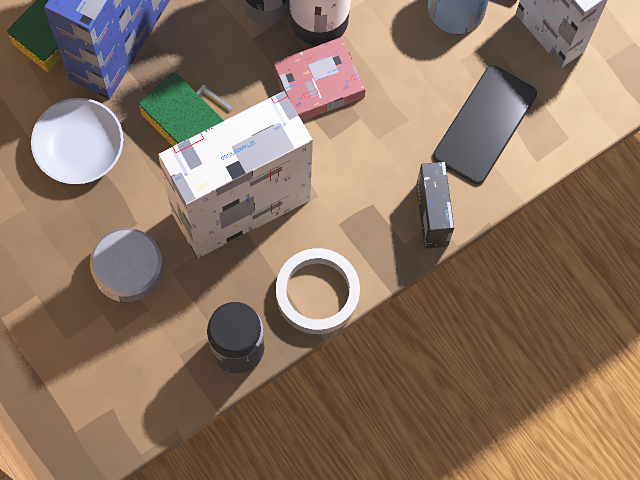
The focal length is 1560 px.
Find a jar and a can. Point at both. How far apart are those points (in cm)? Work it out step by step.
Jar: at (236, 337), depth ≈ 174.4 cm
Can: at (126, 265), depth ≈ 184.3 cm
Difference in the image plane ≈ 15.7 cm
Depth difference = 184.3 − 174.4 = 9.9 cm
Distance = √(difference in the image plane² + depth difference²) = √(15.7² + 9.9²) = 18.6 cm
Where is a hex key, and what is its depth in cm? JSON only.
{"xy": [214, 97], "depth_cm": 193.8}
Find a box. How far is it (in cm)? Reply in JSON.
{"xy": [239, 174], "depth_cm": 169.2}
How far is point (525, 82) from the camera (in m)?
1.95
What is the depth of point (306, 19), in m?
1.90
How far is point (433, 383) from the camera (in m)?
2.52
